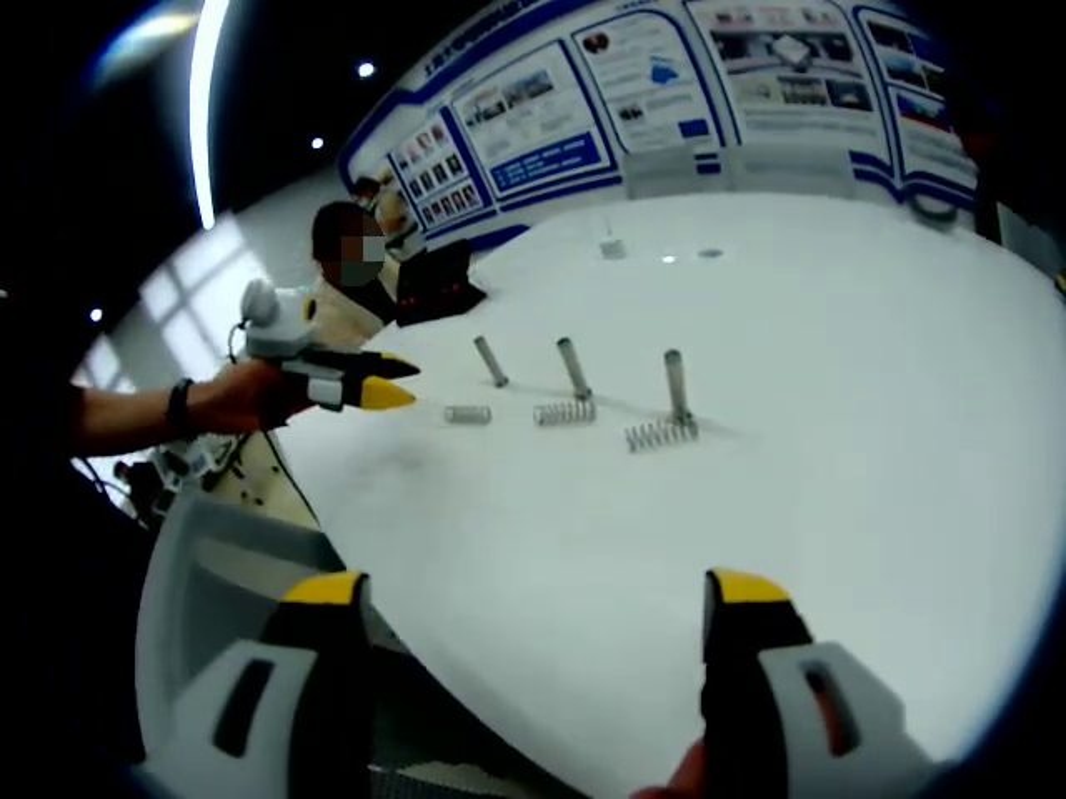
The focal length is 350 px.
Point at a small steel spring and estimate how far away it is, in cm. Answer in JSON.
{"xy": [568, 411], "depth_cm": 28.7}
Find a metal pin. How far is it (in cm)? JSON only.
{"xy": [502, 382], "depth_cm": 36.6}
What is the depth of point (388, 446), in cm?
36.3
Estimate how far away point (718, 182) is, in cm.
153.0
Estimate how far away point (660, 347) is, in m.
0.319
